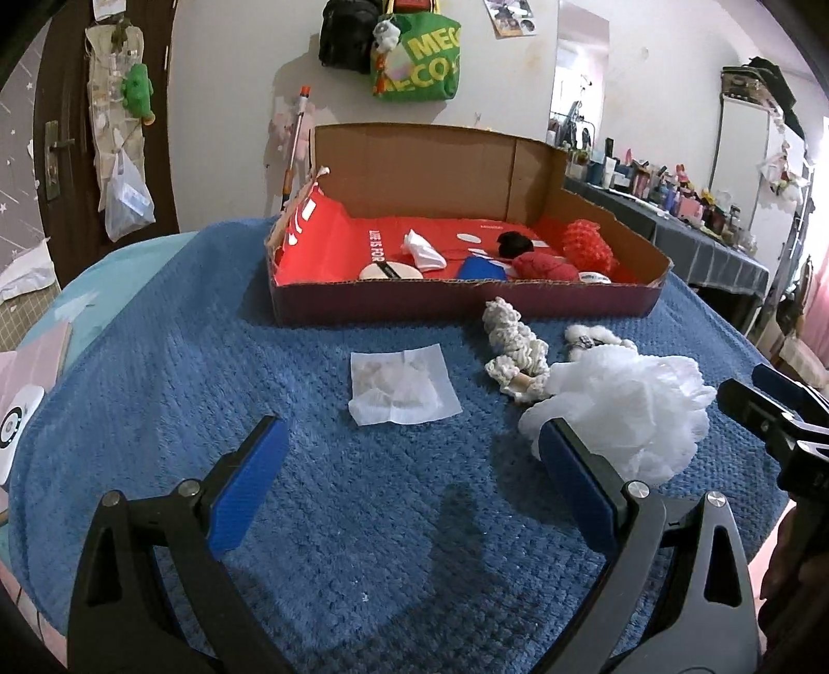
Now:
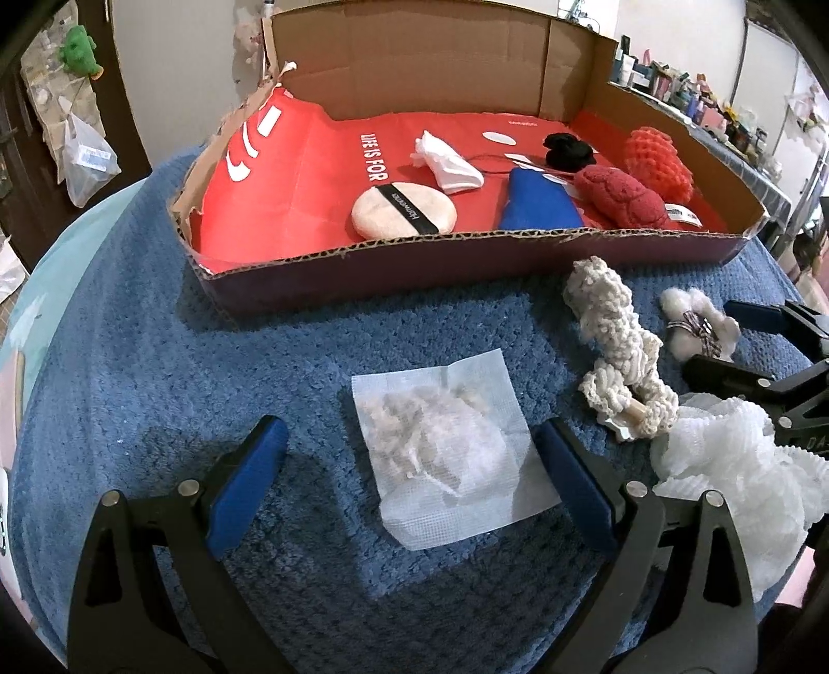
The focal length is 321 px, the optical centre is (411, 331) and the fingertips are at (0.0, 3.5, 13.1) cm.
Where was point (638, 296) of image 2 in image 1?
[545, 330]
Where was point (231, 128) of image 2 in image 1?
[291, 209]
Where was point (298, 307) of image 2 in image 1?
[321, 322]
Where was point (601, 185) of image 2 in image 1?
[528, 264]
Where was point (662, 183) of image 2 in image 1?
[586, 260]
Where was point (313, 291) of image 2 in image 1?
[334, 307]
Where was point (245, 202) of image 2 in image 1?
[294, 259]
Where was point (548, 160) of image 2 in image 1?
[499, 252]
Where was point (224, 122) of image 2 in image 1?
[287, 205]
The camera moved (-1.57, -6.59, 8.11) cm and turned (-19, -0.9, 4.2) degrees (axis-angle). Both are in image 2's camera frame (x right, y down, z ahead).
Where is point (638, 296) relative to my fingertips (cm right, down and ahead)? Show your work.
Match in image 1: (545, 330)
Lens distortion: too large to triangulate
Estimated depth: about 14.2 cm
Right of the camera: about 12.3 cm
Down from the camera: about -1.9 cm
From the fingertips = (right, down, depth) - fingertips = (12.3, -1.9, 14.2) - (0.0, 3.5, 13.1) = (12.3, -5.4, 1.1) cm
Between the fingers? no
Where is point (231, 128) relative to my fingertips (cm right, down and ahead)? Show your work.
Match in image 1: (291, 209)
Lens distortion: too large to triangulate
Estimated depth: about 12.6 cm
Right of the camera: about -9.6 cm
Down from the camera: about -10.9 cm
From the fingertips = (right, down, depth) - fingertips = (-9.6, -10.9, 12.6) - (0.0, 3.5, 13.1) = (-9.6, -14.4, -0.5) cm
Between the fingers? no
